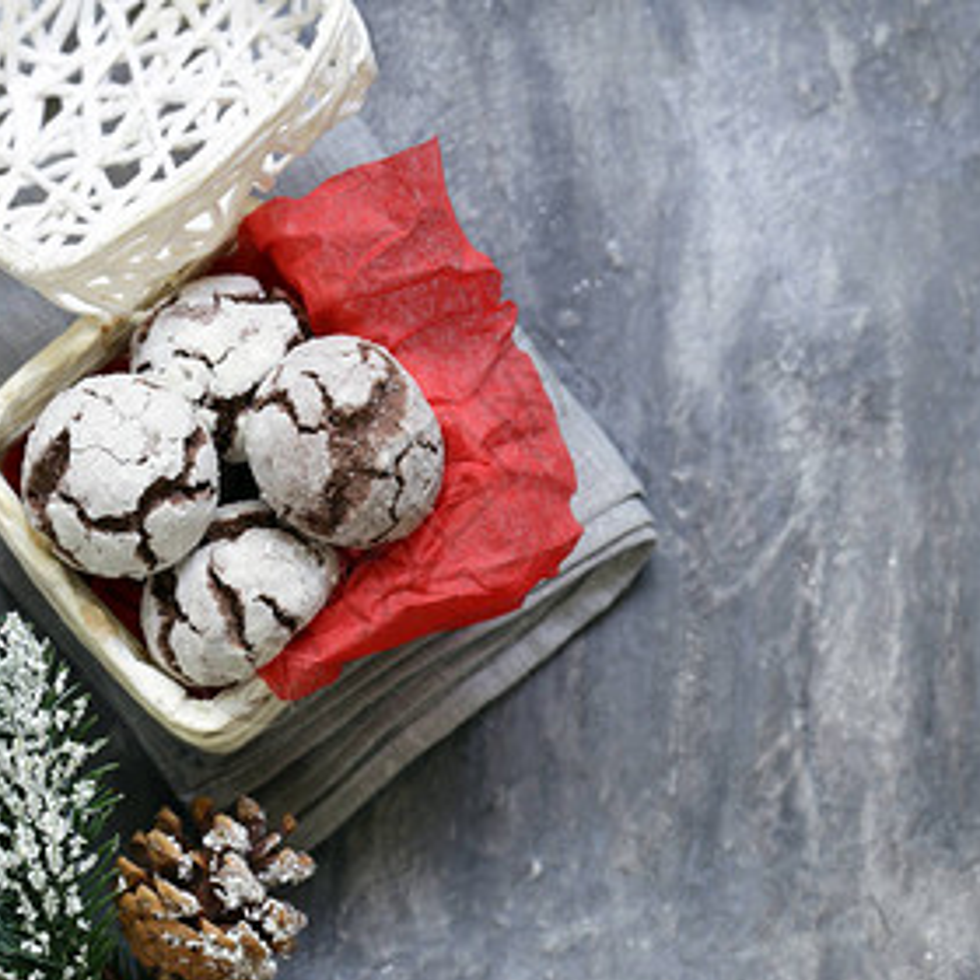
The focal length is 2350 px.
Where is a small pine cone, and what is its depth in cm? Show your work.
Position in the image: (211, 897)
Edges: (145, 964), (288, 817)
Size in pixels = sqrt((288 - 145)^2 + (964 - 817)^2) = 205 px
Actual size: about 5.2 cm
Depth = focal length * actual size / size in pixels = 2350 * 5.2 / 205 = 59.6 cm
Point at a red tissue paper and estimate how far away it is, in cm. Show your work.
Position in the image: (467, 379)
Edges: (383, 162), (460, 624)
Size in pixels = sqrt((460 - 383)^2 + (624 - 162)^2) = 468 px
Actual size: about 11.8 cm
Depth = focal length * actual size / size in pixels = 2350 * 11.8 / 468 = 59.3 cm
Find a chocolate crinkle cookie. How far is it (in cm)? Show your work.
Position in the image: (344, 442)
Edges: (295, 348), (397, 537)
Size in pixels = sqrt((397 - 295)^2 + (537 - 348)^2) = 215 px
Actual size: about 5.2 cm
Depth = focal length * actual size / size in pixels = 2350 * 5.2 / 215 = 56.8 cm
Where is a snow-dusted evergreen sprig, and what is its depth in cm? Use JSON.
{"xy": [40, 813], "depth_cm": 57.5}
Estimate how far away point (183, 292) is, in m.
0.593
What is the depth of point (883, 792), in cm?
65.5
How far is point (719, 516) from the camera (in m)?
0.664
